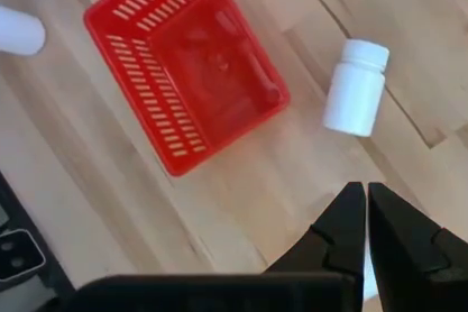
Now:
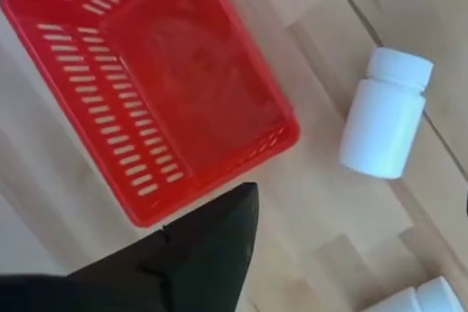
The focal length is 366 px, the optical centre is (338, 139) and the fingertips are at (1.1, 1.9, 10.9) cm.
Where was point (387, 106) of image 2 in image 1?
[354, 79]
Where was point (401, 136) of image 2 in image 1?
[368, 104]
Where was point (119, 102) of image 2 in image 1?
[159, 92]
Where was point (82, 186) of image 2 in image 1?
[127, 162]
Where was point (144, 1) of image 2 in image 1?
[178, 19]
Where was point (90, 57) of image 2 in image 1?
[140, 60]
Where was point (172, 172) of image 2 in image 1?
[197, 143]
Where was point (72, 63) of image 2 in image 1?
[129, 63]
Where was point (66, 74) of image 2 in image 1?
[125, 70]
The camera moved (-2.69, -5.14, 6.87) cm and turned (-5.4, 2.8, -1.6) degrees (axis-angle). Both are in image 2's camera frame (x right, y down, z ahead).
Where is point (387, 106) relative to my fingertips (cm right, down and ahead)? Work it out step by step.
Same point in image 1: (354, 79)
Lens distortion: small
With the camera's turn undone = (354, 79) rotated by (5.4, -2.8, 1.6) degrees = (338, 43)
Disparity in y = 43 − 106 = -63 px
Pixels from centre = 43 − 139 = -96 px
Depth = (focal length × move down − pixels from centre × move ahead) / disparity = (366 × (-5.14) − (-96) × 6.87) / (-63) = (-1881.24 − (-659.52)) / (-63) = -1221.72 / (-63) = 19.4 cm
Right of the camera = (x − centre x) × depth / focal length = (387 − 338) × 19.4 / 366 = 2.6 cm
Down from the camera = (y − centre y) × depth / focal length = (106 − 139) × 19.4 / 366 = -1.7 cm
Offset = (right, down, depth) − fingertips = (2.6, -1.7, 19.4) − (1.1, 1.9, 10.9) = (1.5, -3.6, 8.5) cm
Would the fingertips close on that exact spot? no
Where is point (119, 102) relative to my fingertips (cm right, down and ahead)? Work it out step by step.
Same point in image 1: (159, 92)
Lens distortion: small
With the camera's turn undone = (159, 92) rotated by (5.4, -2.8, 1.6) degrees = (135, 49)
Disparity in y = 49 − 102 = -53 px
Pixels from centre = 49 − 139 = -90 px
Depth = (focal length × move down − pixels from centre × move ahead) / disparity = (366 × (-5.14) − (-90) × 6.87) / (-53) = (-1881.24 − (-618.3)) / (-53) = -1262.94 / (-53) = 23.8 cm
Right of the camera ≈ -14.4 cm
Down from the camera ≈ -2.4 cm
Offset = (right, down, depth) − fingertips = (-14.4, -2.4, 23.8) − (1.1, 1.9, 10.9) = (-15.5, -4.3, 12.9) cm
Would the fingertips close on that exact spot? no
